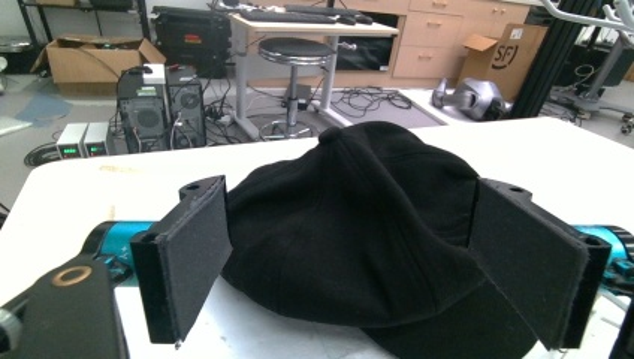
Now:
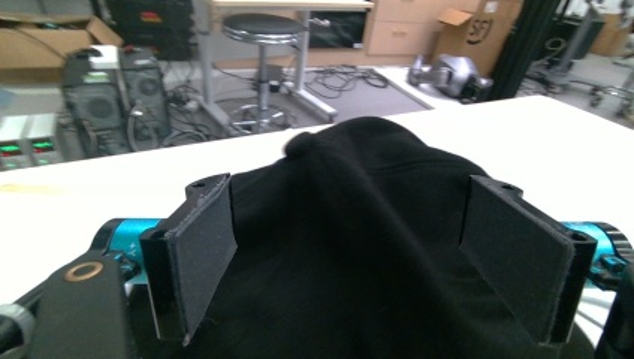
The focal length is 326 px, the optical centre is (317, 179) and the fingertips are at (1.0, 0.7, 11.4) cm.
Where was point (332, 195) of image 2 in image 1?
[348, 184]
